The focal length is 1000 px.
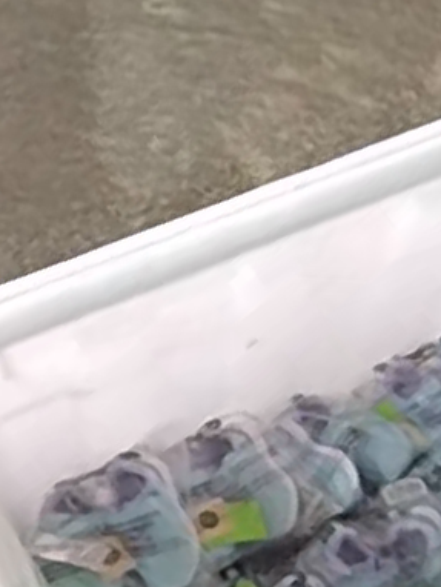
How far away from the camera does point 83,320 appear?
2.812ft

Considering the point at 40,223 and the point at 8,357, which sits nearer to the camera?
the point at 8,357

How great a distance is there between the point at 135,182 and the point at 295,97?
1.054 ft

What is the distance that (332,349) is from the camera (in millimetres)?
1179

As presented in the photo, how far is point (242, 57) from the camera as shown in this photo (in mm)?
1812

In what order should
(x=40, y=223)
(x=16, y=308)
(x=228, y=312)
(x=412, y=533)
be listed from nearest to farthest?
(x=16, y=308) < (x=228, y=312) < (x=412, y=533) < (x=40, y=223)

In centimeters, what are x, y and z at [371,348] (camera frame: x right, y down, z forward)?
(18.2, 6.7, 122.3)

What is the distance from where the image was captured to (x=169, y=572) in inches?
40.68

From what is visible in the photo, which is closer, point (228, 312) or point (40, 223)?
point (228, 312)

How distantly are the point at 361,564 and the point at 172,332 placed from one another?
36.3 centimetres

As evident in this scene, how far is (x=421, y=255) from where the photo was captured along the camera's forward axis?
106.6cm

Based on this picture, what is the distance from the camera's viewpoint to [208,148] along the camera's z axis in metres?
1.712

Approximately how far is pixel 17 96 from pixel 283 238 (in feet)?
3.197

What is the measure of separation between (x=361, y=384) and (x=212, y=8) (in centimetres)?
88.7

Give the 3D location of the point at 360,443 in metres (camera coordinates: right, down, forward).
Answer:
(0.165, 0.176, 1.175)

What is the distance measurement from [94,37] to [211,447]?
3.045 ft

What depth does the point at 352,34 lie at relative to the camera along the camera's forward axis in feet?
6.011

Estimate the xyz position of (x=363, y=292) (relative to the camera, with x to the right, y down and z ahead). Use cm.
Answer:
(15.1, 0.0, 108.0)

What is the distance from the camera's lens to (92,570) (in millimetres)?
999

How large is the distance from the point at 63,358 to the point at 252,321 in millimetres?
215

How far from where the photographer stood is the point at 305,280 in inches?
38.80

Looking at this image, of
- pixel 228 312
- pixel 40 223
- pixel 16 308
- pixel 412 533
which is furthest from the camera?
pixel 40 223
